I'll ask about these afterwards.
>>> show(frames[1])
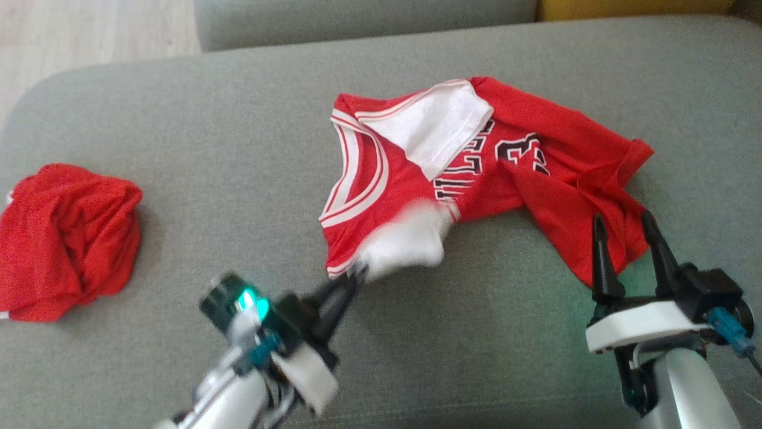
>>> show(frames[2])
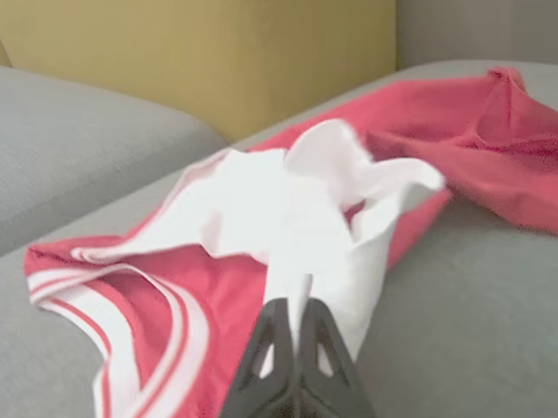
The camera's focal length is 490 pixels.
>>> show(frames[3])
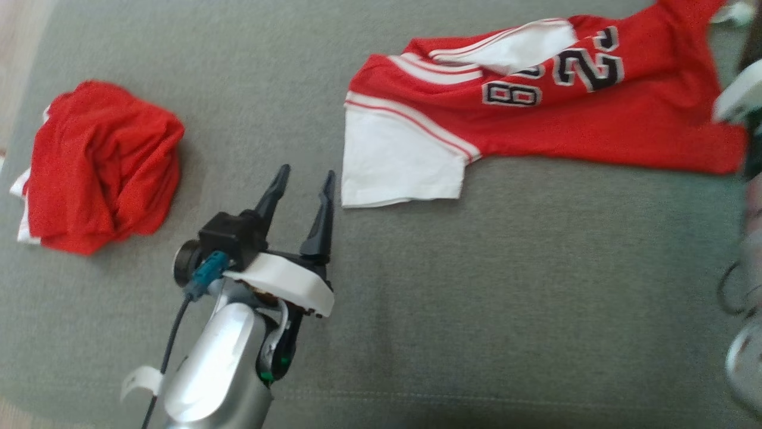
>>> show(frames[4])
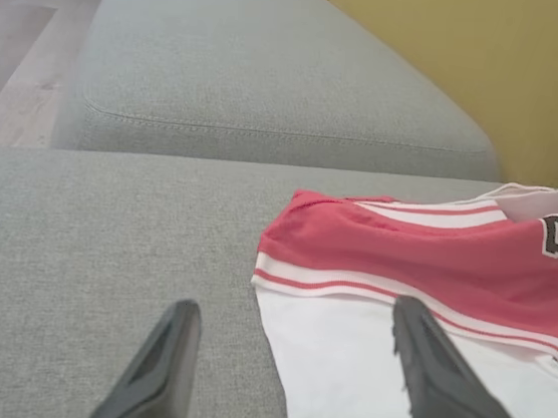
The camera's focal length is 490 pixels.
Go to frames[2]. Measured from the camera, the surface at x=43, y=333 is 28 centimetres away.
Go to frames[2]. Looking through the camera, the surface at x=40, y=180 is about 58 centimetres away.
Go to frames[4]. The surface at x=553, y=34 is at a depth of 64 centimetres.
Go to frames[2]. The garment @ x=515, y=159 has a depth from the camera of 32 centimetres.
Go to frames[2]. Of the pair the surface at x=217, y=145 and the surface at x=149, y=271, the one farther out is the surface at x=217, y=145.
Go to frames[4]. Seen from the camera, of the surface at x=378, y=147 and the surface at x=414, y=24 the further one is the surface at x=414, y=24.
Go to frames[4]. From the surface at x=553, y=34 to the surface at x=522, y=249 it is 52 centimetres.
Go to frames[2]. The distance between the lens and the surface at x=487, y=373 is 21 centimetres.
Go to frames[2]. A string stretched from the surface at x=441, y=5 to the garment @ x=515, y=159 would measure 54 centimetres.
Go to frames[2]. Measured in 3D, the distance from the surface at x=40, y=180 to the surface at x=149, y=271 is 35 centimetres.
